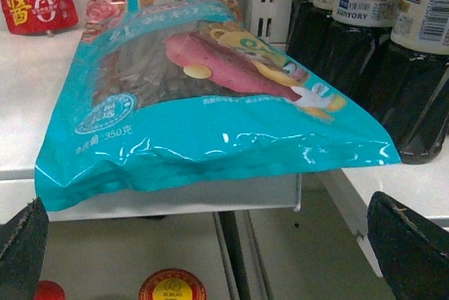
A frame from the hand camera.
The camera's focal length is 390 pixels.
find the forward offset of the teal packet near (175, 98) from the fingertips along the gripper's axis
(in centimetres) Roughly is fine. The forward offset of the teal packet near (175, 98) from the gripper's fingertips along the gripper's axis is 15 centimetres.
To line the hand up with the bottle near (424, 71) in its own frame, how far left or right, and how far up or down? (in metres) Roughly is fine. The alignment correction needed for the bottle near (424, 71) in the gripper frame is 0.19 metres right and 0.04 metres down.
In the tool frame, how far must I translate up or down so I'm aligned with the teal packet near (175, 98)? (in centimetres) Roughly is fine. In gripper coordinates, the vertical correction needed to align with the teal packet near (175, 98) is 4 centimetres down.
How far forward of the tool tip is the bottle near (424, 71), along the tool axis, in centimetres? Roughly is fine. The along-axis distance from the fingertips to the bottle near (424, 71) works out to 20 centimetres.
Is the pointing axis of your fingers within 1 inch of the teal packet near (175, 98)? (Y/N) N
